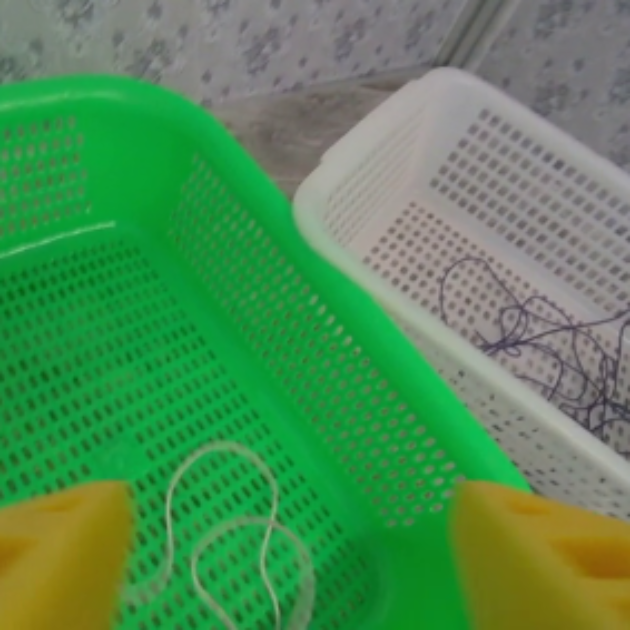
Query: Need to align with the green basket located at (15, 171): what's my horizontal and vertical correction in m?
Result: left: 0.160, then up: 0.019
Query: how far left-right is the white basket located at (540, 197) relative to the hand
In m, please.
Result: right: 0.212
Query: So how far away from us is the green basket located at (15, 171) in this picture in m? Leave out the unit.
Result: 0.297
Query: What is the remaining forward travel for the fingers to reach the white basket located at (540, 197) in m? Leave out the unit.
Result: 0.369
